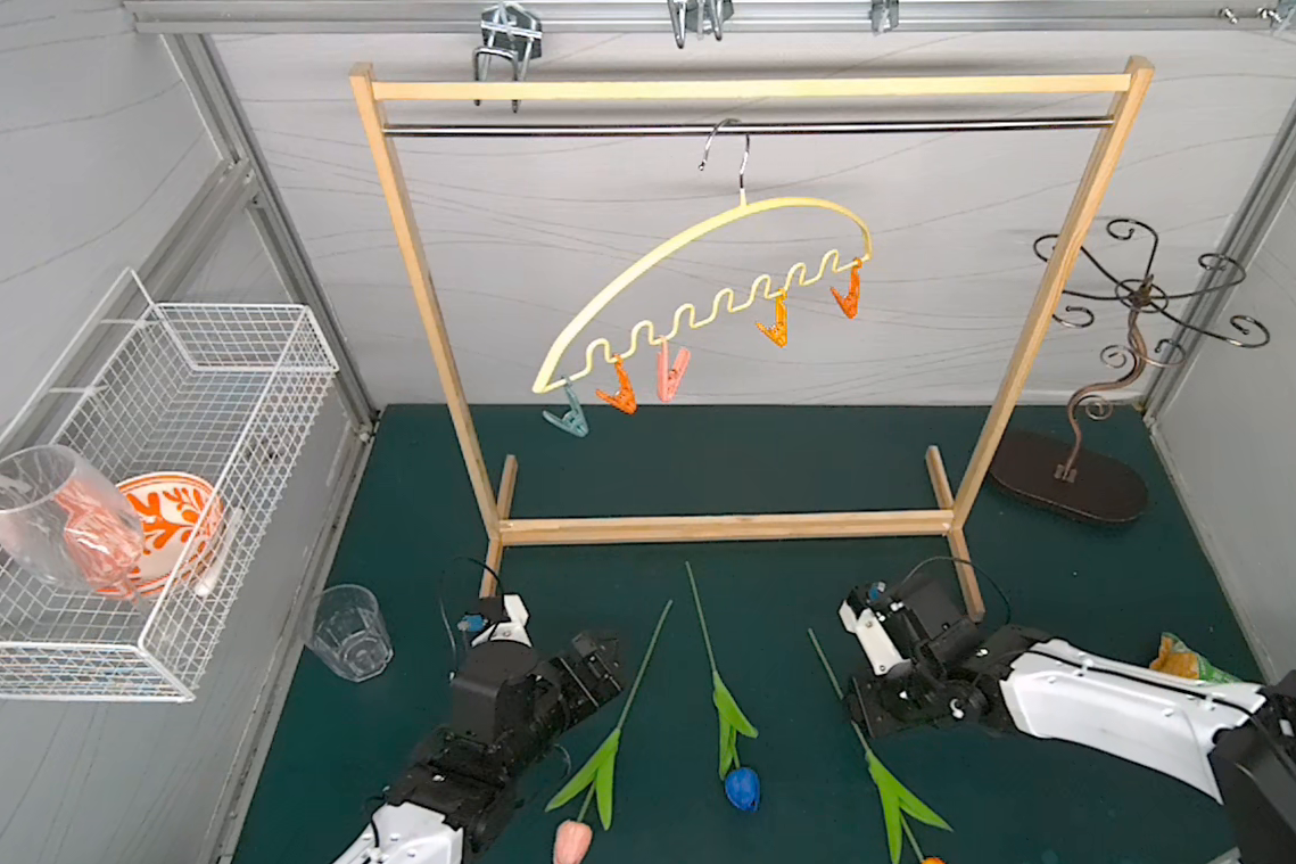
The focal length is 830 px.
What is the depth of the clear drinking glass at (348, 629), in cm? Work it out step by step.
Physical size ≈ 11.0 cm
Opposite edges: (348, 582), (348, 676)
Size in pixels = 676 − 582 = 94 px
Depth = focal length × physical size ÷ size in pixels = 830 × 11.0 ÷ 94 = 97.1 cm
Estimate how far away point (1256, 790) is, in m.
0.451
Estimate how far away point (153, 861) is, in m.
0.806
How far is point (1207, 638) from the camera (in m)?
0.994
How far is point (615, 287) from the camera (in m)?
0.685
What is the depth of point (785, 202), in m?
0.746
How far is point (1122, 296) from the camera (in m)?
0.914
